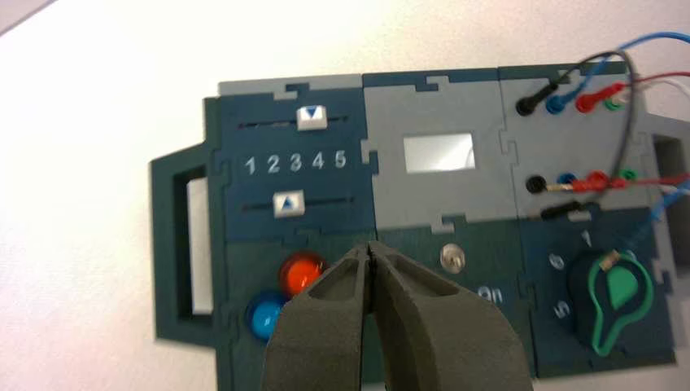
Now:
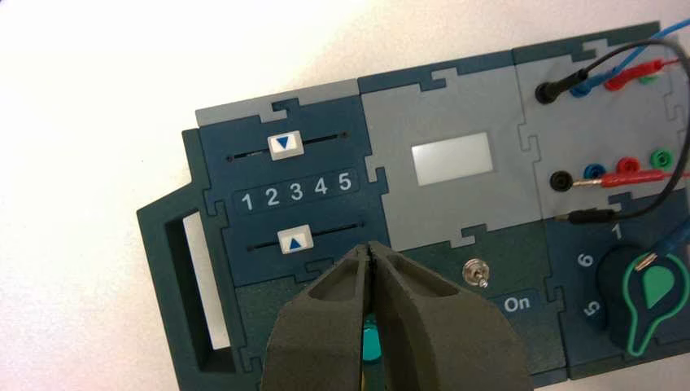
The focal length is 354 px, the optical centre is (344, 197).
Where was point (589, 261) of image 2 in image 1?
[560, 264]
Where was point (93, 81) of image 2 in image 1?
[131, 64]
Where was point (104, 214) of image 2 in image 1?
[114, 181]
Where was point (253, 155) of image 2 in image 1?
[262, 126]
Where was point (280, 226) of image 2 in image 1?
[276, 189]
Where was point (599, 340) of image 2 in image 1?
[568, 343]
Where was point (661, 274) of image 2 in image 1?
[625, 276]
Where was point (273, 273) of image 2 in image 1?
[263, 233]
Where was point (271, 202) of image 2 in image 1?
[272, 168]
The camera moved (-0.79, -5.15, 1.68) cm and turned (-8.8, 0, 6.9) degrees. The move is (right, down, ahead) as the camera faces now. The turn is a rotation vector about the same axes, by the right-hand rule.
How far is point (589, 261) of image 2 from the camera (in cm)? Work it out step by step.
Match in image 1: (560, 264)
Lens distortion: small
Corrected for the turn = (560, 264) rotated by (8.8, 0, -6.9) degrees = (561, 183)
Parallax in y = 183 - 261 = -78 px
Pixels from centre = 183 - 197 = -14 px
Depth = (focal length × move down - pixels from centre × move ahead) / parallax = (354 × (-5.15) - (-14) × 1.68) / (-78) = (-1823.1 - (-23.52)) / (-78) = -1799.58 / (-78) = 23.1 cm
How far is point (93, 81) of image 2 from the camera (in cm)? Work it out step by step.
Match in image 1: (131, 64)
Lens distortion: small
Corrected for the turn = (131, 64) rotated by (8.8, 0, -6.9) degrees = (98, 27)
Parallax in y = 27 - 81 = -54 px
Pixels from centre = 27 - 197 = -170 px
Depth = (focal length × move down - pixels from centre × move ahead) / parallax = (354 × (-5.15) - (-170) × 1.68) / (-54) = (-1823.1 - (-285.6)) / (-54) = -1537.5 / (-54) = 28.5 cm
